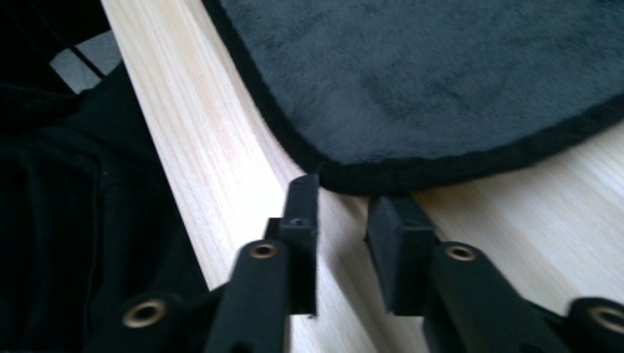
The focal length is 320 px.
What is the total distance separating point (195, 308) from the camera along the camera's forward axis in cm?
6.2

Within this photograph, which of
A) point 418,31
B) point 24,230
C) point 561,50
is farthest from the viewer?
point 24,230

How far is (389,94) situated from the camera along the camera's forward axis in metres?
0.137

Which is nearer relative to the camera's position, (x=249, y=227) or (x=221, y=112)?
(x=249, y=227)

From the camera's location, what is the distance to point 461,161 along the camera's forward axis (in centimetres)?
9.8

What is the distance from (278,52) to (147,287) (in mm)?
187

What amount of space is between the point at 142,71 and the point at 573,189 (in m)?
0.220

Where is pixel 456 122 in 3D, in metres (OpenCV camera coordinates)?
(0.057, -0.021, 0.124)

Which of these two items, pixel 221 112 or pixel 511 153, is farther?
pixel 221 112

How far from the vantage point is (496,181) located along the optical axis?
4.43 inches

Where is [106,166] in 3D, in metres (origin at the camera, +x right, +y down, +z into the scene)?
(-0.168, -0.008, 0.261)

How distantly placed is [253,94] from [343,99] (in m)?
0.045

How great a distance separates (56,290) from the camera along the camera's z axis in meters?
0.212

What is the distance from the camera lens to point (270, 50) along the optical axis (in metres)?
0.163

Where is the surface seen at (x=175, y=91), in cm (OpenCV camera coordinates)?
(-7.5, -4.7, 17.7)

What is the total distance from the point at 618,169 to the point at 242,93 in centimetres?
15.3

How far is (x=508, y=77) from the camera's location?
12.6 cm

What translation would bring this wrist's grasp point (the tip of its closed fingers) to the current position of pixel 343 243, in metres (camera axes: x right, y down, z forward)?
(0.003, 0.018, 0.004)

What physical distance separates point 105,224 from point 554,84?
28.1 centimetres

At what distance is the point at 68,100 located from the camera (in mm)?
339

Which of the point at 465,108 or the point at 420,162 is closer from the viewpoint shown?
the point at 420,162

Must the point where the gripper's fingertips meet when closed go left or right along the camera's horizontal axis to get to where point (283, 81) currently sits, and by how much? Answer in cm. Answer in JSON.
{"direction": "left", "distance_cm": 2.2}

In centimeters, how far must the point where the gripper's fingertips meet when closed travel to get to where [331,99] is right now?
5.1

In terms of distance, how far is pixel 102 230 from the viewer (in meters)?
0.238

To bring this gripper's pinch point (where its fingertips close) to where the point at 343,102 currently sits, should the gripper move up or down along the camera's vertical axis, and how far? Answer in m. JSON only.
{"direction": "up", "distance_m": 0.039}

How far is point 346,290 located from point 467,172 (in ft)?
0.187

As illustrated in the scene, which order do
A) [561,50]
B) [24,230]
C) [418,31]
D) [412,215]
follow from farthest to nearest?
1. [24,230]
2. [418,31]
3. [561,50]
4. [412,215]
